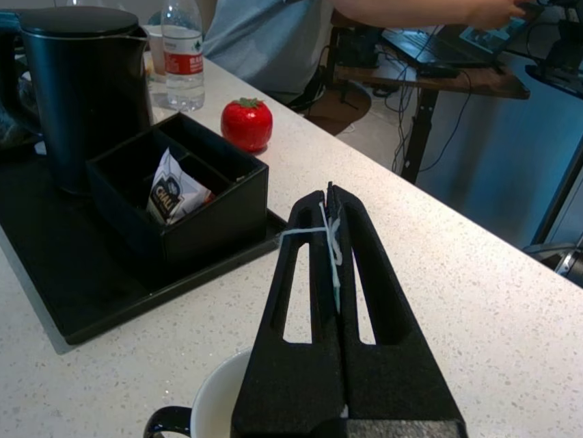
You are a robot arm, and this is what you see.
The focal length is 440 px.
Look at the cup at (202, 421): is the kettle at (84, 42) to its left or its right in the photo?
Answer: left
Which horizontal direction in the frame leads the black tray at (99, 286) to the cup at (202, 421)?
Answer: right
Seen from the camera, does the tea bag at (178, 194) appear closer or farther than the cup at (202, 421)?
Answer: farther
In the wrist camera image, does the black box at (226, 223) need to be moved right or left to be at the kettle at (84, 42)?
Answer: left
